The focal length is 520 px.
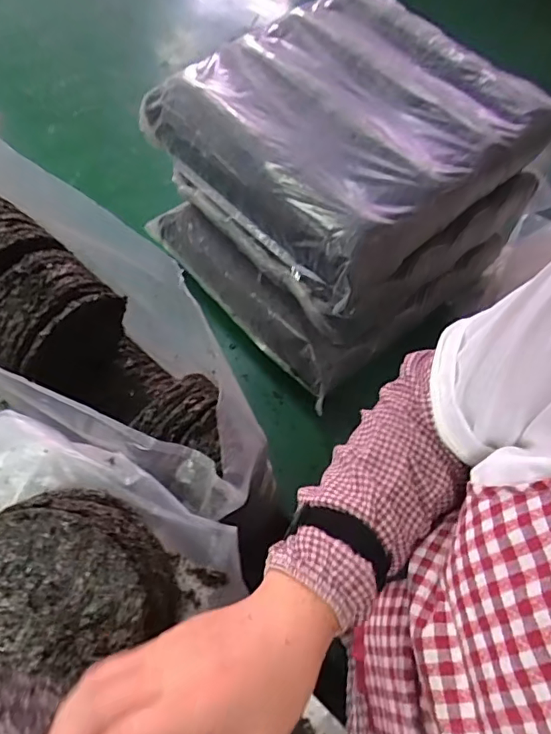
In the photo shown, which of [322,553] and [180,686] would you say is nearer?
[180,686]

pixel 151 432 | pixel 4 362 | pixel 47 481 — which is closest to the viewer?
pixel 47 481

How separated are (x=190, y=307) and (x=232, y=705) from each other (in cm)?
51.8

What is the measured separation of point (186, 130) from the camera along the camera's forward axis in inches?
48.65

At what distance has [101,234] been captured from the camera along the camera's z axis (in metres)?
0.745

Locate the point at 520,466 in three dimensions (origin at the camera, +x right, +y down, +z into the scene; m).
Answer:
(0.133, 0.054, 0.279)

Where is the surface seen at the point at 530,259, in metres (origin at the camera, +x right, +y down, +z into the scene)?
(0.813, -0.340, 1.664)

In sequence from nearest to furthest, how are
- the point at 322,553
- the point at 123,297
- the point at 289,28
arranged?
the point at 322,553
the point at 123,297
the point at 289,28

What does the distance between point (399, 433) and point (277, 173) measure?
895 mm

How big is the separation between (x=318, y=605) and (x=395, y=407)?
162mm

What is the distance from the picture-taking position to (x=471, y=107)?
49.93 inches

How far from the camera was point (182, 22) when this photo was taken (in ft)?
7.525

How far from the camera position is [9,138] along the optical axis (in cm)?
181.0

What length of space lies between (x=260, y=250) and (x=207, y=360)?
25.93 inches

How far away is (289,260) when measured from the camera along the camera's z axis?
1.164 meters

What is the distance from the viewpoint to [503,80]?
1305 mm

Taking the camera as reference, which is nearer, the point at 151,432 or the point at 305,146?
the point at 151,432

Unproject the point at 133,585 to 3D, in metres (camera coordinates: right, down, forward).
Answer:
(-0.119, 0.183, 0.435)

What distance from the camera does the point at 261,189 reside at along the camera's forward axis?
1171 millimetres

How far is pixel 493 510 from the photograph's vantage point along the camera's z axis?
0.941 ft

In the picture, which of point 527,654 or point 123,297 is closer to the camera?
point 527,654

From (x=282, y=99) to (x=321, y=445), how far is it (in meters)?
0.872

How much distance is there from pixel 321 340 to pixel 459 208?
0.462 metres
